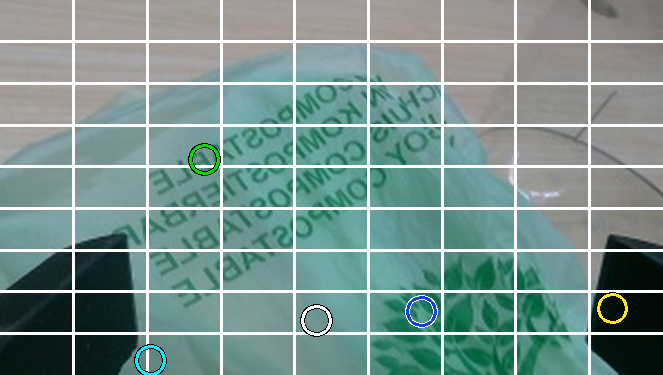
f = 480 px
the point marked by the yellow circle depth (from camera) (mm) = 89
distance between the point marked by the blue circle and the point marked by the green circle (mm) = 89
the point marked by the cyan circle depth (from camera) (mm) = 126
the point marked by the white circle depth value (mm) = 145
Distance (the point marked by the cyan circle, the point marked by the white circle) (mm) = 48
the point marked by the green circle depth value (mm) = 168
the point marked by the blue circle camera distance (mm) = 149
